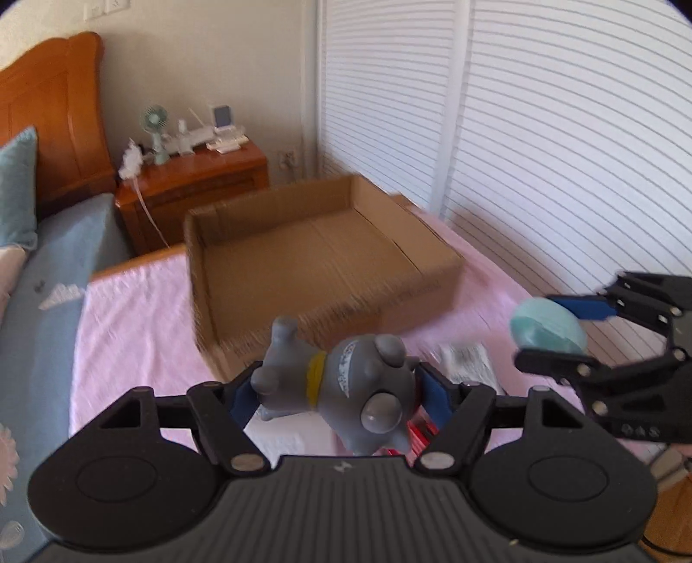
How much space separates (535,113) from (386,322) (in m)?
0.47

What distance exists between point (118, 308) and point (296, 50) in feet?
3.95

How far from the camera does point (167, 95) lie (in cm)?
90.2

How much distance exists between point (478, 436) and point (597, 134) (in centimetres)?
52.9

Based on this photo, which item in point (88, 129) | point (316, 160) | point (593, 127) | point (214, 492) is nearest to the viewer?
point (214, 492)

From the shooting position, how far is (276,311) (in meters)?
0.33

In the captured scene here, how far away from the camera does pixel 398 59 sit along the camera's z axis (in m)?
0.70

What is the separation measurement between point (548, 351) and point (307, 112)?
1355 millimetres

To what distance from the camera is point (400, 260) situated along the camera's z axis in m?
0.39

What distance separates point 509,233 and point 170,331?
0.62 meters

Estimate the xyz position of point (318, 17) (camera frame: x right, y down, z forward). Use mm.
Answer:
(-95, -1074, 926)

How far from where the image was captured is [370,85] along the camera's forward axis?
33.67 inches

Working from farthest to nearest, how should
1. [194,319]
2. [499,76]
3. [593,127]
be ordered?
[499,76] > [593,127] > [194,319]

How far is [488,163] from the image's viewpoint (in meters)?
0.57

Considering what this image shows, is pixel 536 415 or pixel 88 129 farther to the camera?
pixel 88 129

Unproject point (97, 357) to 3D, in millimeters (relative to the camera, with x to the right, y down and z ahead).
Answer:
(-287, 77, 293)

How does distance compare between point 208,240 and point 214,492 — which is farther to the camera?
point 208,240

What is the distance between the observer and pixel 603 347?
43.6 centimetres

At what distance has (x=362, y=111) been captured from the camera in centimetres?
95.4

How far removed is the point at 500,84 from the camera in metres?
0.46

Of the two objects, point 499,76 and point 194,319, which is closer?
point 194,319

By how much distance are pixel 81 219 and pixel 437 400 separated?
3.324 feet

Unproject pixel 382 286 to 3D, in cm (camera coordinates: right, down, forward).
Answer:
(3.4, -0.4, 26.7)
